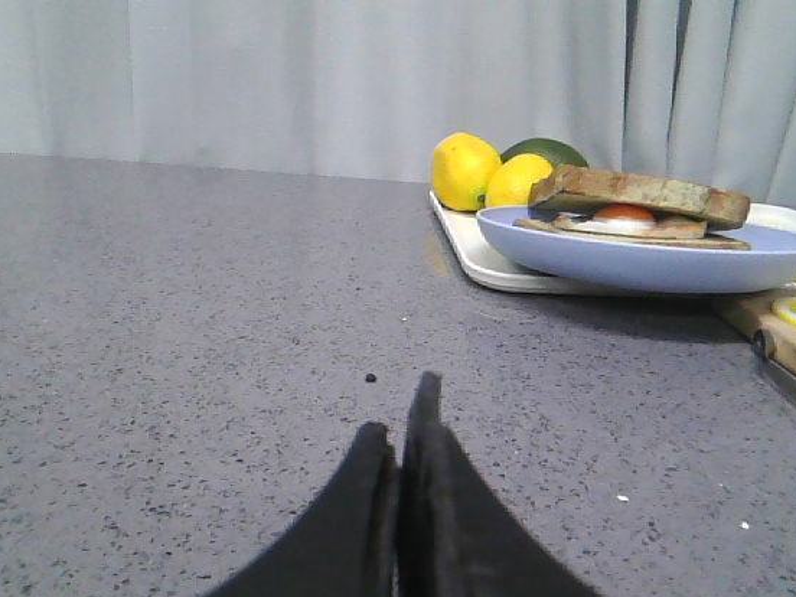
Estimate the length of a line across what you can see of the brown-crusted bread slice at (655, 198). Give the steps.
Physical span ≈ 14.5 cm
Opposite edges: (534, 184), (747, 209)
Span in pixels = √((747 - 534)² + (209 - 184)²) = 214 px
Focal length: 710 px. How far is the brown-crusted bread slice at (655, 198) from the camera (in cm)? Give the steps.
Depth = focal length · physical span / span in pixels = 710 · 14.5 / 214 = 48.1 cm
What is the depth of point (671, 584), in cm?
22.9
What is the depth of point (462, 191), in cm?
63.4
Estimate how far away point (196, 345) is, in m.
0.362
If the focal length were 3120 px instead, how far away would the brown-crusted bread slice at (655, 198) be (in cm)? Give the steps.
Depth = focal length · physical span / span in pixels = 3120 · 14.5 / 214 = 211.4 cm
